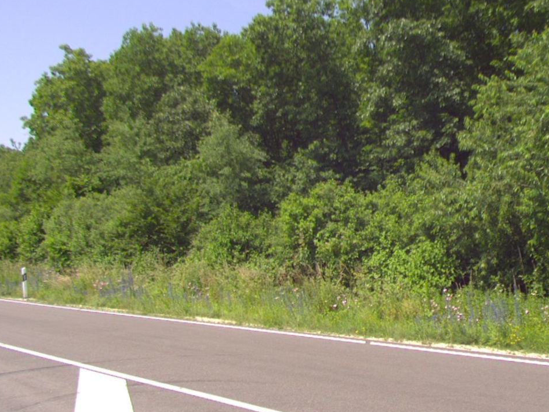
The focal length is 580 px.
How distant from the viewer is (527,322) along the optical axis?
9768 millimetres

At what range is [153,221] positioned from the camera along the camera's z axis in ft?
83.8

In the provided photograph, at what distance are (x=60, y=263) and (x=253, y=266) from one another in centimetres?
1438

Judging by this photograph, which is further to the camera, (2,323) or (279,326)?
(2,323)

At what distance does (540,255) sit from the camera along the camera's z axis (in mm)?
13571

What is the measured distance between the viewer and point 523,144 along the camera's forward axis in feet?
40.8

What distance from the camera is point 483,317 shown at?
415 inches

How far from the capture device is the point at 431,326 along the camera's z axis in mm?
10646

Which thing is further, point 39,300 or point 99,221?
point 99,221

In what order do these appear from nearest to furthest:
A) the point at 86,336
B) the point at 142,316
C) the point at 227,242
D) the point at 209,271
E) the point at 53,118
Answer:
1. the point at 86,336
2. the point at 142,316
3. the point at 209,271
4. the point at 227,242
5. the point at 53,118

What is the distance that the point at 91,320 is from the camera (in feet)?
46.3

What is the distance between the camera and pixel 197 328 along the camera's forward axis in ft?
39.3

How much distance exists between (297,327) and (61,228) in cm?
2270

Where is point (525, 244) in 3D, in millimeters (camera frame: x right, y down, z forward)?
(6072, 876, 13345)

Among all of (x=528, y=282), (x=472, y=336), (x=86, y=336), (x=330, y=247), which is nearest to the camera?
(x=472, y=336)

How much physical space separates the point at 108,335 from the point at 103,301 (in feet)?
34.6

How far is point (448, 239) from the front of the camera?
14905 mm

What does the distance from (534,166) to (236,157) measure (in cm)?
1881

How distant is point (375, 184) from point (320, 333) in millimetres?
21781

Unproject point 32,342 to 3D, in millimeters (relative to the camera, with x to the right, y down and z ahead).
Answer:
(-4125, 2311, 10501)

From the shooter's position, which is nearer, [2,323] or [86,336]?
[86,336]

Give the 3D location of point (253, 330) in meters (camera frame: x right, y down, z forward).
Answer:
(-0.41, 2.39, 11.48)

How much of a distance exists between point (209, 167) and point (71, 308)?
43.0ft
